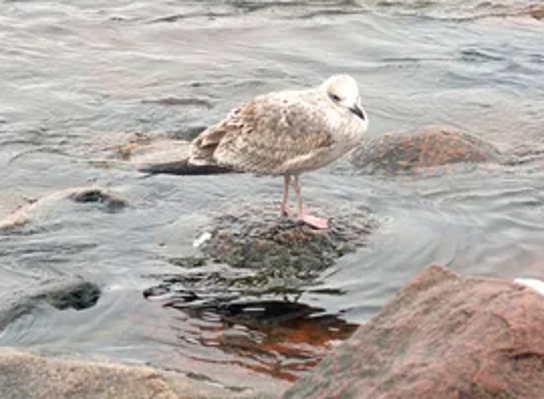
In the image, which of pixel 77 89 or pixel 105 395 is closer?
pixel 105 395

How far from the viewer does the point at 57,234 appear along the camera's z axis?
8391 millimetres

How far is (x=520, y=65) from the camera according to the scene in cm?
1182

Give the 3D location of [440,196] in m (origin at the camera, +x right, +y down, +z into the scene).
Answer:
(0.96, -0.02, 9.15)

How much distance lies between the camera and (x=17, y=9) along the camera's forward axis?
13.0 meters

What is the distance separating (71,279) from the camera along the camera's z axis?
305 inches

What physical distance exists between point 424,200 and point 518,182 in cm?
68

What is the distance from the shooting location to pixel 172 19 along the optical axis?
12.9m

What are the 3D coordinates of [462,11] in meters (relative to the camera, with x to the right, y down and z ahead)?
(1.59, -1.58, 13.32)

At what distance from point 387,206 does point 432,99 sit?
7.40ft

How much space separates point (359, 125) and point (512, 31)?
4.78m

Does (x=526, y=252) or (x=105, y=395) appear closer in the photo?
(x=105, y=395)

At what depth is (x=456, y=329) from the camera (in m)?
5.93

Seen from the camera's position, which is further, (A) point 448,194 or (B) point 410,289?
(A) point 448,194

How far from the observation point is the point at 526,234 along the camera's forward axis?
28.5 feet

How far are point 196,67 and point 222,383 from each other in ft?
16.9

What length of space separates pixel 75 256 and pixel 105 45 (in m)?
4.24

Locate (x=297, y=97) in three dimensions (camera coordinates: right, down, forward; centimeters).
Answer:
(13, -53, 834)

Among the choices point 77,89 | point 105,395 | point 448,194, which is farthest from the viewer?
point 77,89

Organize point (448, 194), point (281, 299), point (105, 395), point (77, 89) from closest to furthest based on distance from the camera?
point (105, 395) → point (281, 299) → point (448, 194) → point (77, 89)

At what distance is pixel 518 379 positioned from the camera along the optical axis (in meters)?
5.71

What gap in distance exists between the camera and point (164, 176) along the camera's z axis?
9.32 meters

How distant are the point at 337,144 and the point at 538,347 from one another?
8.69 feet
